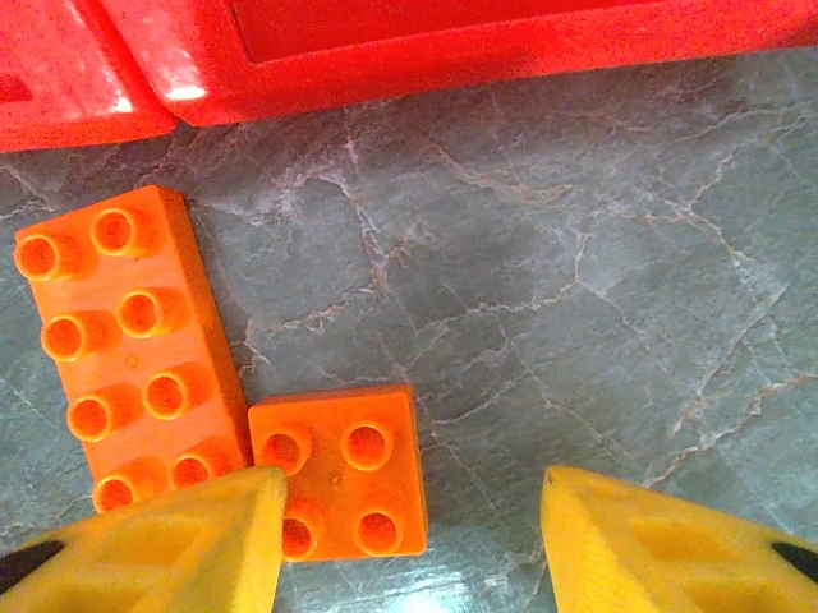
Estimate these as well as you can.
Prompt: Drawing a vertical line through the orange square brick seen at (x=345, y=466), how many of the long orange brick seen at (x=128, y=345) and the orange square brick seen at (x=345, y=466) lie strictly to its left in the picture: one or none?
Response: one

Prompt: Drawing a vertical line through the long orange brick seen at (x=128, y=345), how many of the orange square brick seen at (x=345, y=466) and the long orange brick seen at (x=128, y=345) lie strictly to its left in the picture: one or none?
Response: none

